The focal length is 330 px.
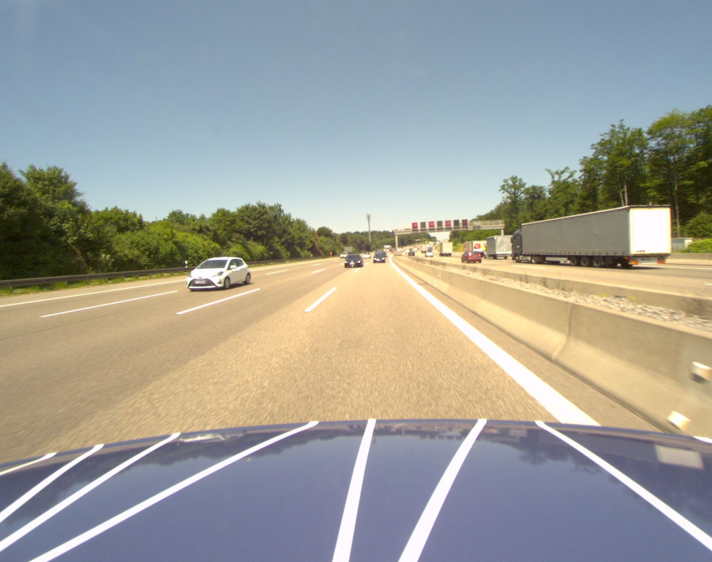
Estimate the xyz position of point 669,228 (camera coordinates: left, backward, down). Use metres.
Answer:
(-17.49, -17.13, -2.95)

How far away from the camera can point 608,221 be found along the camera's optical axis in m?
21.2

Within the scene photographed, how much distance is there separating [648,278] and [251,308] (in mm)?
18199

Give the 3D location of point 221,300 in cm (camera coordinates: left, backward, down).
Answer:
(507, -1277, 68)

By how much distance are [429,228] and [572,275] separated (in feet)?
189

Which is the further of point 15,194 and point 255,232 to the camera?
point 255,232

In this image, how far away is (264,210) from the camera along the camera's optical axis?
2598 inches

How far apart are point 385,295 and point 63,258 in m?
25.6

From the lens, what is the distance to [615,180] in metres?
67.1

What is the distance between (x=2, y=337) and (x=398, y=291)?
36.5 ft

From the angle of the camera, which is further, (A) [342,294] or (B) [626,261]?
(B) [626,261]

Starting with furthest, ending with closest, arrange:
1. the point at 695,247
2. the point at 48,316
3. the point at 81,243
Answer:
the point at 81,243 → the point at 695,247 → the point at 48,316

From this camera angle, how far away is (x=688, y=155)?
64.2 m

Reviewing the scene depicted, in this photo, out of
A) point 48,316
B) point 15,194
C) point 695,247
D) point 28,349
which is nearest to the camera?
point 28,349

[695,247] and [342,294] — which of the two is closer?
[342,294]

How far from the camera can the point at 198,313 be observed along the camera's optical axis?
10.1 meters

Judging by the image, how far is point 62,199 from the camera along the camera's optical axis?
27.0 metres

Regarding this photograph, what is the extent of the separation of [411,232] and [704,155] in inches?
2353

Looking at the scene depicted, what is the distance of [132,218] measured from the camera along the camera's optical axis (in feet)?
115

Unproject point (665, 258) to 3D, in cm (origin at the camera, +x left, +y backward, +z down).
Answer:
(-1741, -1738, -128)

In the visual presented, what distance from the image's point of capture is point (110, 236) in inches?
1210

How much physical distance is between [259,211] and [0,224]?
4406 cm

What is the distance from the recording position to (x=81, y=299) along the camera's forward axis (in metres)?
14.4
